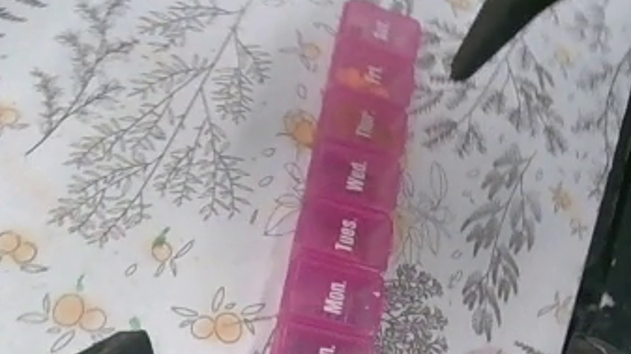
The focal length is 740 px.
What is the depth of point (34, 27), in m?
0.326
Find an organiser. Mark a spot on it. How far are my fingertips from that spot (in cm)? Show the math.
Where the fingertips would meet: at (358, 352), depth ≈ 14.9 cm
Organiser: at (332, 302), depth ≈ 28.8 cm
Forward = object depth - fingertip depth = 28.8 - 14.9 = 13.9 cm
Right of the fingertips ≈ -1.2 cm
Down from the fingertips ≈ -0.3 cm
Total distance = √(forward² + right² + down²) = √(13.9² + (-1.2)² + (-0.3)²) = 14.0 cm
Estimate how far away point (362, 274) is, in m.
0.297
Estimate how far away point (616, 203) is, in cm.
38.5
